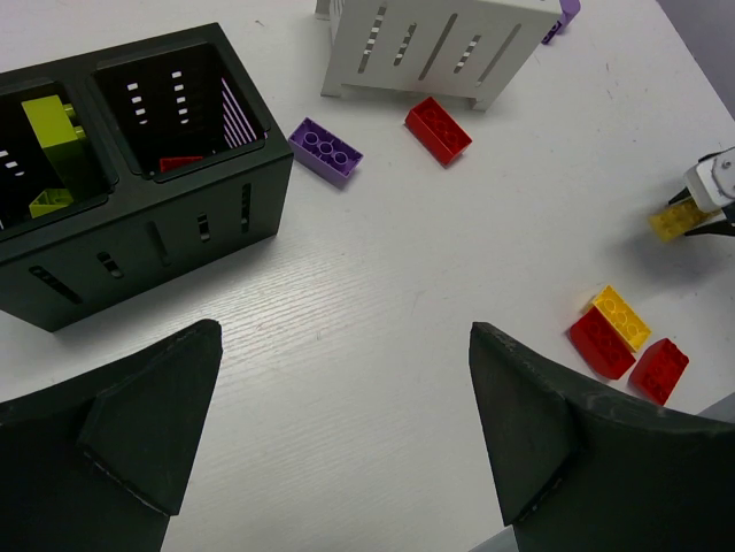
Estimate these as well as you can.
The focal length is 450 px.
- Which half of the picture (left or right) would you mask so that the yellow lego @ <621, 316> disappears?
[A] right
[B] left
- A
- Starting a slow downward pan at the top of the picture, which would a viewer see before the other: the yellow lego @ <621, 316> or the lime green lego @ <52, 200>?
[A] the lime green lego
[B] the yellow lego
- A
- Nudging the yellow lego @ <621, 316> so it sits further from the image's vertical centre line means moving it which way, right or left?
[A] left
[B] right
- B
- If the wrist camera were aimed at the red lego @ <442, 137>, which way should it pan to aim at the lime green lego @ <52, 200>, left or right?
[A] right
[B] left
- B
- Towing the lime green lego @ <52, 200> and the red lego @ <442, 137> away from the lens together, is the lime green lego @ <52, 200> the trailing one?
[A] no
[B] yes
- B
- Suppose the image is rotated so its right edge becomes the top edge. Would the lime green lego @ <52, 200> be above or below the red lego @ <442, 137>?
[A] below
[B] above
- A
